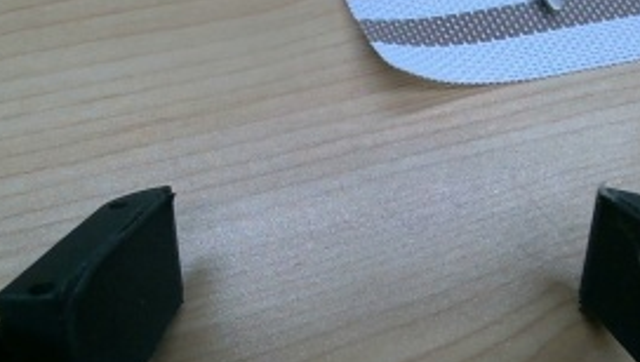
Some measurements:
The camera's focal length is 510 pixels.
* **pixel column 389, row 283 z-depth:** 0.10 m
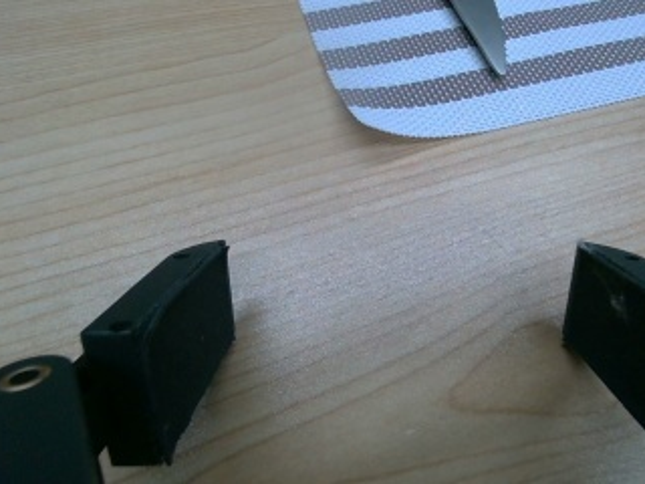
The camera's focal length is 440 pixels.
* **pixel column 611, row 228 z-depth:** 0.11 m
